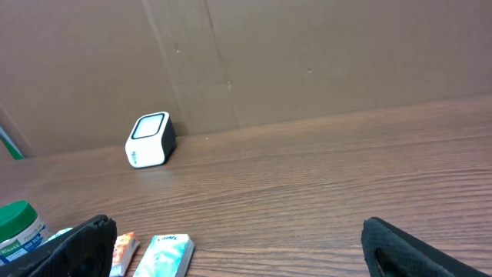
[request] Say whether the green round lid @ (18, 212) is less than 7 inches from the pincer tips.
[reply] no
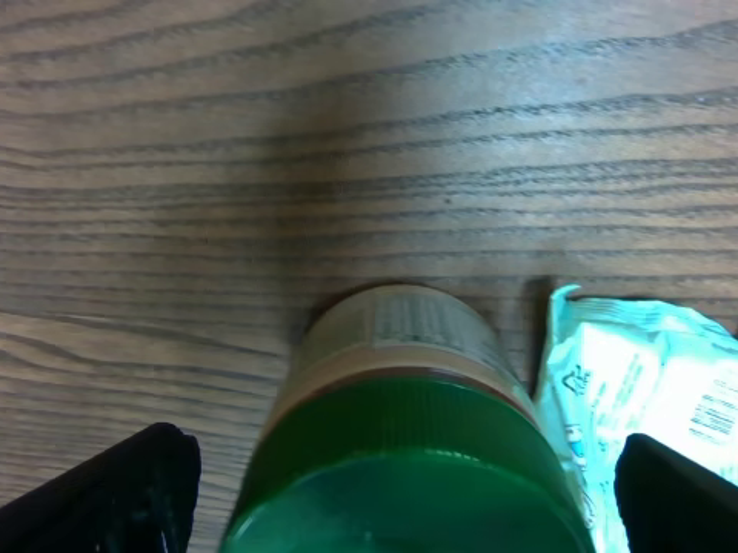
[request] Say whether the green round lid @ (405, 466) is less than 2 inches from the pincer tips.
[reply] yes
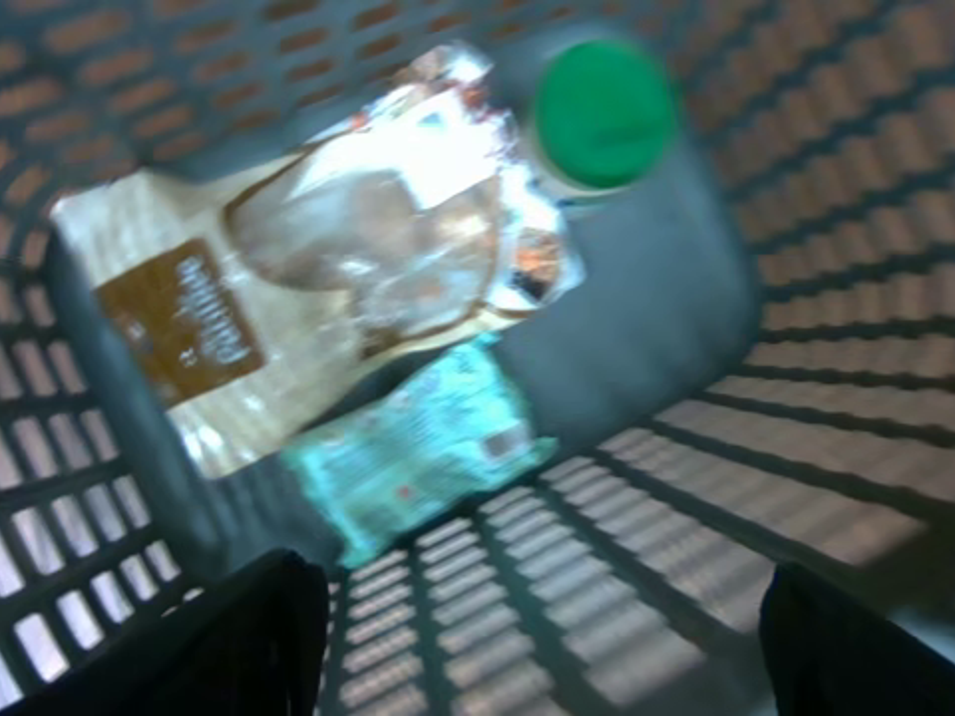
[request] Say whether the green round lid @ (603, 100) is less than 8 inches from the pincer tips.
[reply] no
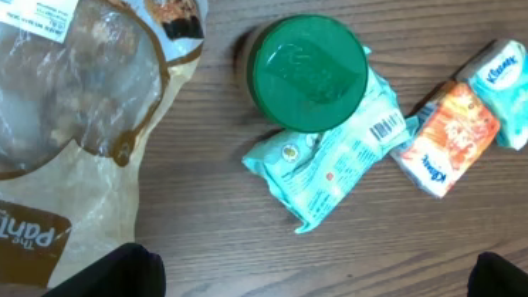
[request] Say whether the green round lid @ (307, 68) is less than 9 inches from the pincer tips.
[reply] yes
